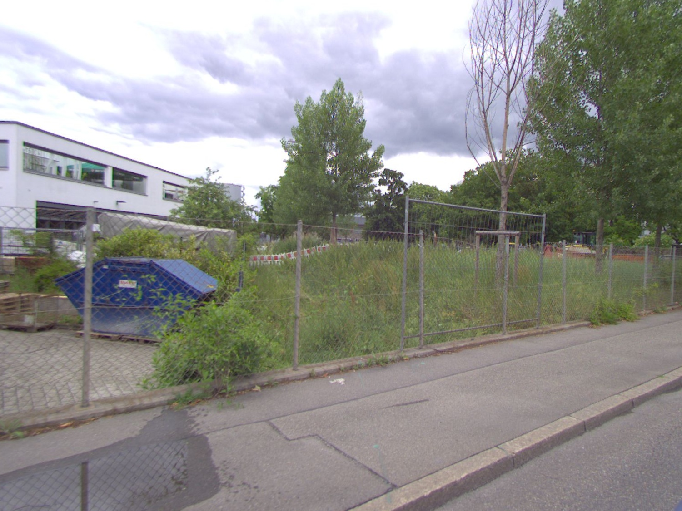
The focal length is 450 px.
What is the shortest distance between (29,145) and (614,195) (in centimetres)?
2684

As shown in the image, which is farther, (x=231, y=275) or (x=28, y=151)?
(x=28, y=151)

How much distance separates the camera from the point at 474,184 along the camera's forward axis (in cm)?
6425

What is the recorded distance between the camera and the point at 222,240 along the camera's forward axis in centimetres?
1624

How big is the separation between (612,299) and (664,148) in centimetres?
656

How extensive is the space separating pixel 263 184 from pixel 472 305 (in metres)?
65.3

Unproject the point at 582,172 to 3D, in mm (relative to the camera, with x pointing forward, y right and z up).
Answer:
(14070, 7629, 2535)

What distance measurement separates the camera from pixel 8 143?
75.1 feet

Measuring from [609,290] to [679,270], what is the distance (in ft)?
14.7

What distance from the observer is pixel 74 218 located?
2733 centimetres

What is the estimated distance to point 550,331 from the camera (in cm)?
783

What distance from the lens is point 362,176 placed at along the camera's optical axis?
26184 millimetres

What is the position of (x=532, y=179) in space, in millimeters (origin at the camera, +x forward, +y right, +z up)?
(57741, 24764, 9418)

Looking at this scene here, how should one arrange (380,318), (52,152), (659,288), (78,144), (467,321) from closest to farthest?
(467,321) → (380,318) → (659,288) → (52,152) → (78,144)

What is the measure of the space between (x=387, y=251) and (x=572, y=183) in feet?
26.5

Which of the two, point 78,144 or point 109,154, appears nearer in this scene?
point 78,144

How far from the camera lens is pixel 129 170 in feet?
109

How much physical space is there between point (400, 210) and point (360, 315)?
54.7m

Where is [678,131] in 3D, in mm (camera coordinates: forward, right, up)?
(11151, 8492, 3009)

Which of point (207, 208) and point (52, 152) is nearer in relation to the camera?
point (207, 208)

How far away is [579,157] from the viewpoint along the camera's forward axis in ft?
47.2

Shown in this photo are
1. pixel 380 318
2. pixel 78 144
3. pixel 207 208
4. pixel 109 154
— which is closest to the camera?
pixel 380 318

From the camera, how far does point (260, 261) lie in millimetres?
22452
